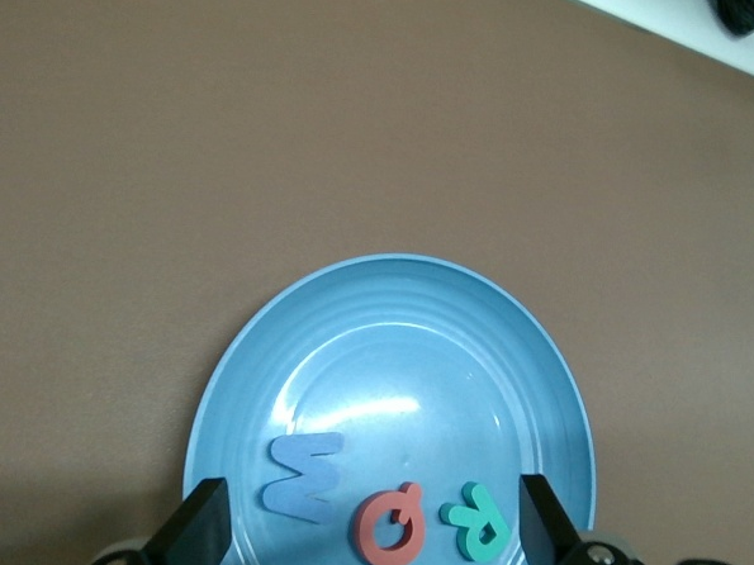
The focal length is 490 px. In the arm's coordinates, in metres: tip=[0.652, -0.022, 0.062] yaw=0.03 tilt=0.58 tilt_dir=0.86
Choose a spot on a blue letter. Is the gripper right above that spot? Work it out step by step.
Blue letter: pixel (288, 497)
Going straight down, the gripper lands at: (328, 475)
Offset right in the image ~ -0.017 m
Offset up in the image ~ -0.008 m
Image right, in the arm's axes = (cos(yaw), sin(yaw)) = (cos(0.03), sin(0.03)) = (1.000, 0.030)
Image up, in the arm's axes = (-sin(yaw), cos(yaw)) = (-0.030, 1.000)
Move = offset right * image right + offset up * image up = -0.017 * (1.000, 0.030) + (-0.008) * (-0.030, 1.000) = (-0.017, -0.009) m
New position = tip + move = (0.652, -0.022) + (-0.017, -0.009) = (0.635, -0.031) m
Length of the move = sqrt((-0.017)**2 + (-0.009)**2) = 0.019 m
Lined up (within 0.02 m)? 0.019 < 0.02, so yes
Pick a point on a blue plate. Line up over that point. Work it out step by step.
Blue plate: pixel (403, 355)
Going straight down, the gripper lands at: (328, 475)
Offset right in the image ~ 0.038 m
Offset up in the image ~ 0.056 m
Image right, in the arm's axes = (cos(yaw), sin(yaw)) = (cos(0.03), sin(0.03)) = (1.000, 0.030)
Image up, in the arm's axes = (-sin(yaw), cos(yaw)) = (-0.030, 1.000)
Move = offset right * image right + offset up * image up = 0.038 * (1.000, 0.030) + 0.056 * (-0.030, 1.000) = (0.036, 0.057) m
New position = tip + move = (0.652, -0.022) + (0.036, 0.057) = (0.688, 0.035) m
Length of the move = sqrt(0.036**2 + 0.057**2) = 0.067 m
Lined up before moving (within 0.02 m)? 0.067 >= 0.02, so no
